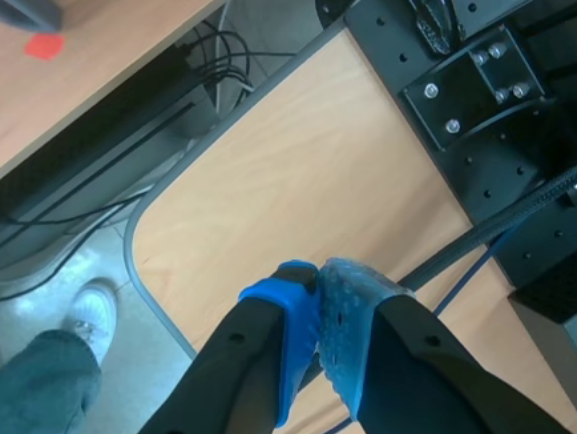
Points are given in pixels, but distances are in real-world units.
pixel 108,3–pixel 576,109 distance ... 347 mm
depth of pixel 108,3 ... 397 mm
pixel 294,428 camera distance ... 419 mm
pixel 346,352 camera range ... 118 mm
foreground pick, pixel 160,286 vs pixel 99,353 ... pixel 160,286
estimated depth of pixel 444,155 ... 400 mm
pixel 576,109 depth value ... 383 mm
